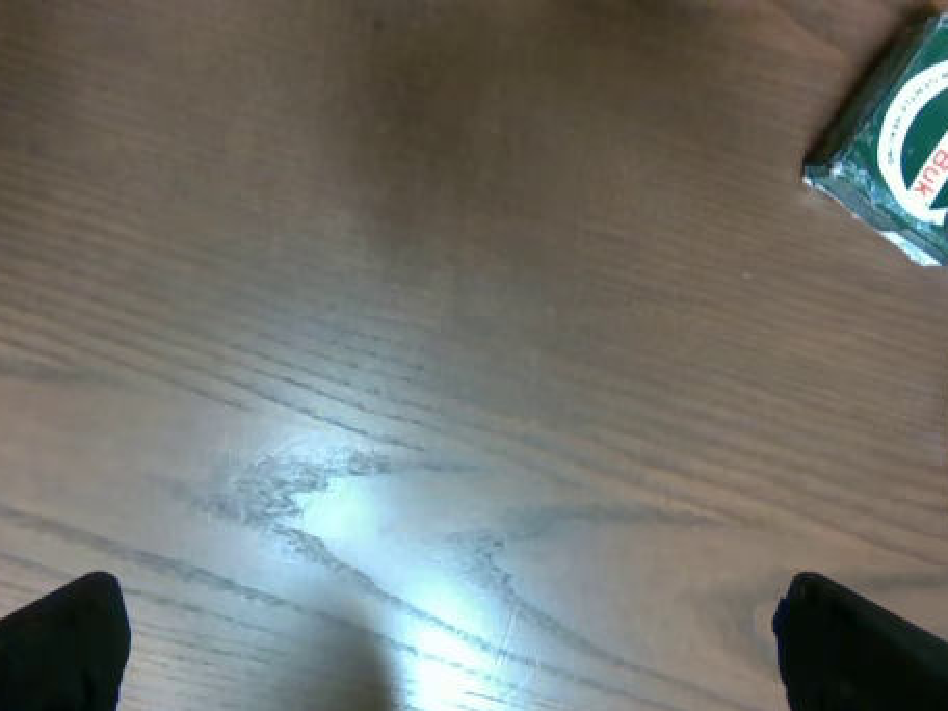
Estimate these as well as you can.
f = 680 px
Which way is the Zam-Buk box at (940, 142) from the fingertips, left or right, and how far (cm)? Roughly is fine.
right 17 centimetres
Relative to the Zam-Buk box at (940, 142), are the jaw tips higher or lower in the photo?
lower
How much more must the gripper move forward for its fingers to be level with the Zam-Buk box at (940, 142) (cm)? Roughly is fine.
17 centimetres
